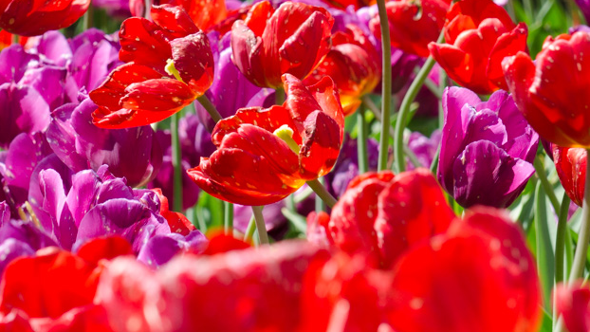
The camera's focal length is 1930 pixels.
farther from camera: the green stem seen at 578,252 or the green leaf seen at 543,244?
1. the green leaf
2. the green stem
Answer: 1
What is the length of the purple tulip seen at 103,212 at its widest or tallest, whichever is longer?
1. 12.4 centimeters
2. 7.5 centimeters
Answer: 2
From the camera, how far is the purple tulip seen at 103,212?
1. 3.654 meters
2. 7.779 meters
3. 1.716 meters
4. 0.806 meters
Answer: 4
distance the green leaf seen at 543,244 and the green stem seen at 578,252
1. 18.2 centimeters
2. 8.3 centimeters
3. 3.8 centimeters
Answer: 1
